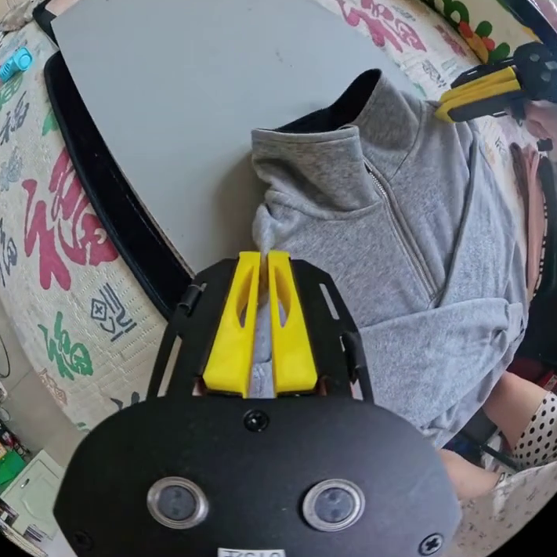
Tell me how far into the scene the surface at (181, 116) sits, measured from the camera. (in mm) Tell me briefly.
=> The depth is 266 mm.
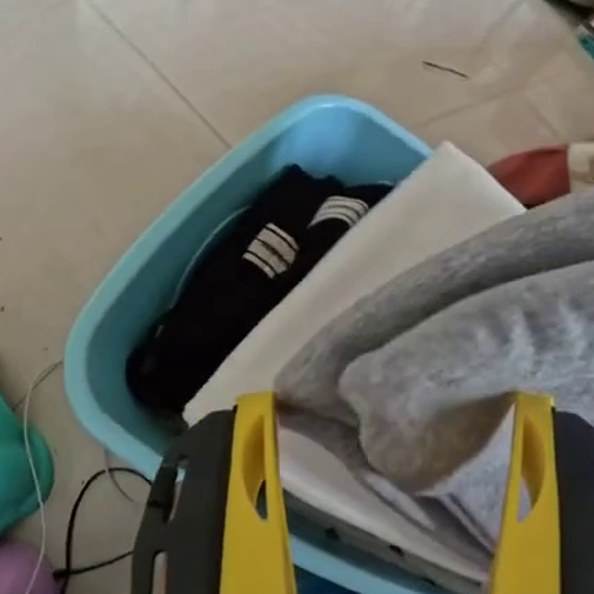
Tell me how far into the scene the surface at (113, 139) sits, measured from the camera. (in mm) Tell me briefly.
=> The depth is 866 mm.
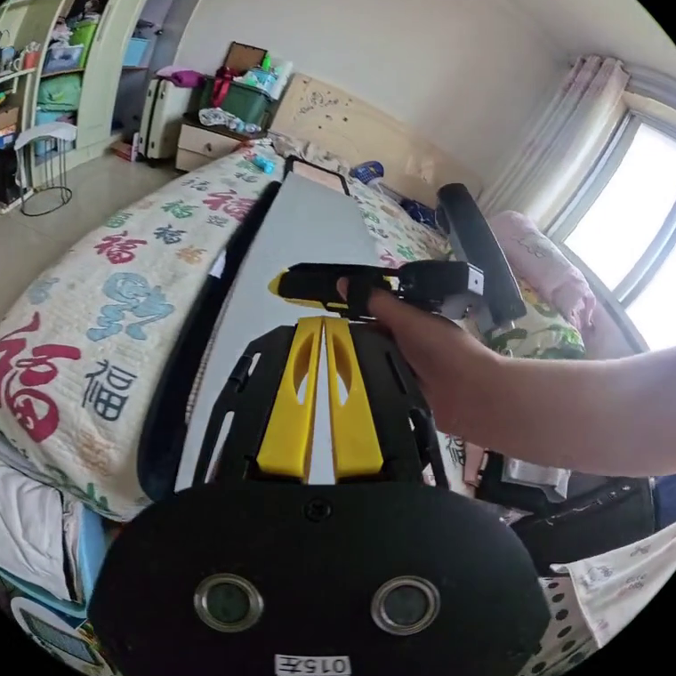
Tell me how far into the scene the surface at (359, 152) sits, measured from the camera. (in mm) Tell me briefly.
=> The depth is 2289 mm.
